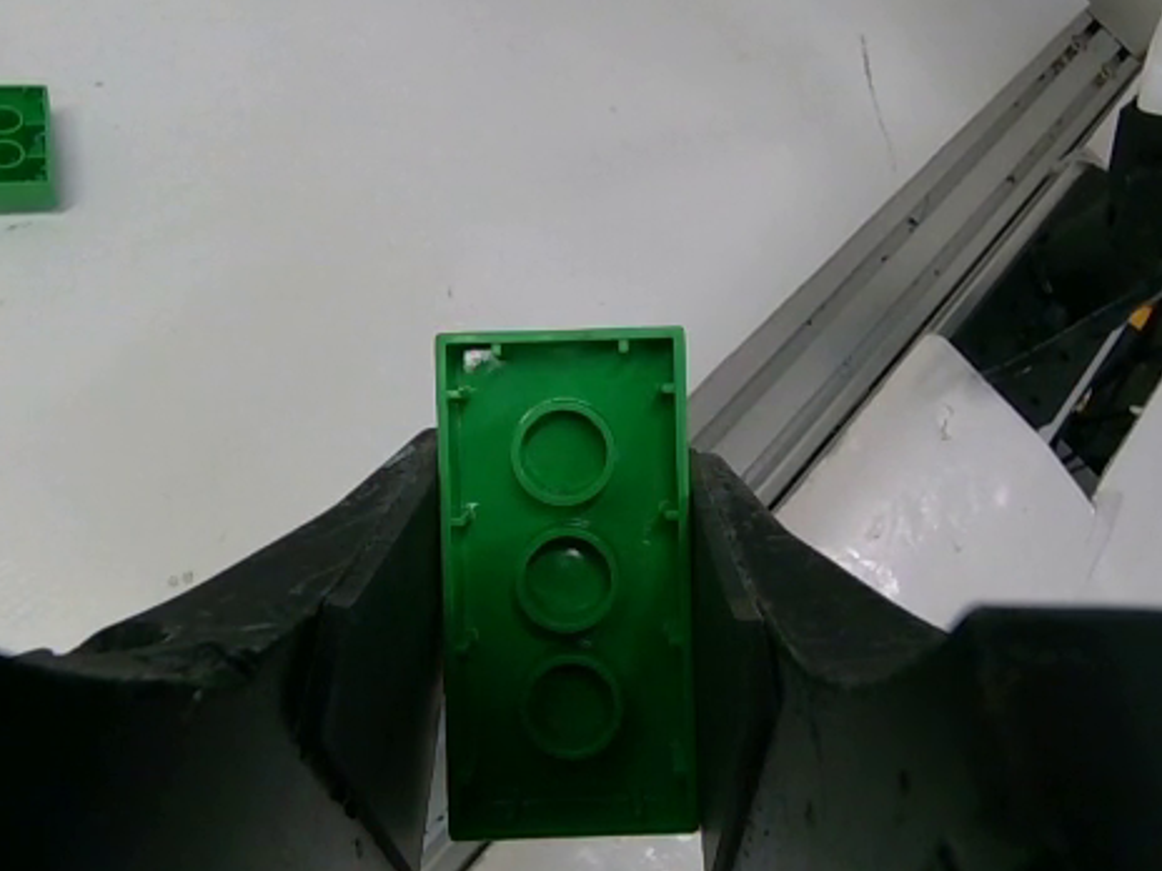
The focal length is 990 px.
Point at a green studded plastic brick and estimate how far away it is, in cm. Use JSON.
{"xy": [564, 434], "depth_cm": 12.8}
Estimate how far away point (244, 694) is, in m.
0.062
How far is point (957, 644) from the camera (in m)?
0.040
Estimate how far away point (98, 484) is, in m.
0.368
